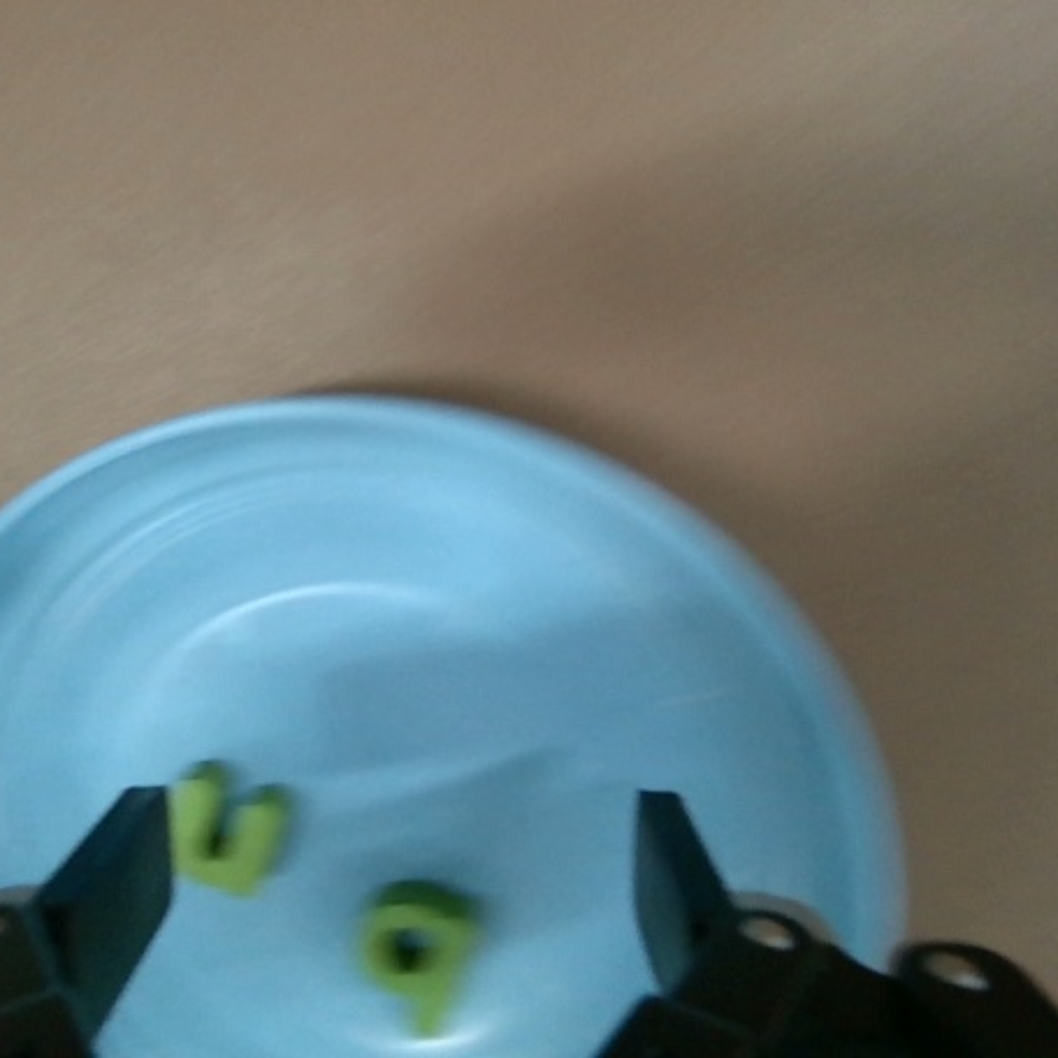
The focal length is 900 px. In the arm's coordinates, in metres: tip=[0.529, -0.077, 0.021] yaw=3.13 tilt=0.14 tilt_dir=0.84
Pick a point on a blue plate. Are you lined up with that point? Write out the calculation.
Blue plate: pixel (404, 618)
Spot straight below the gripper: (419, 783)
Gap right in the image ~ -0.002 m
Gap up in the image ~ 0.037 m
Image right, in the arm's axes = (cos(yaw), sin(yaw)) = (cos(3.13), sin(3.13)) = (-1.000, 0.012)
Image up, in the arm's axes = (-sin(yaw), cos(yaw)) = (-0.012, -1.000)
Move = gap right * image right + gap up * image up = -0.002 * (-1.000, 0.012) + 0.037 * (-0.012, -1.000) = (0.002, -0.037) m
New position = tip + move = (0.529, -0.077) + (0.002, -0.037) = (0.531, -0.114) m
Length of the move = sqrt(0.002**2 + (-0.037)**2) = 0.037 m
Lined up (within 0.02 m)? 0.037 >= 0.02, so no
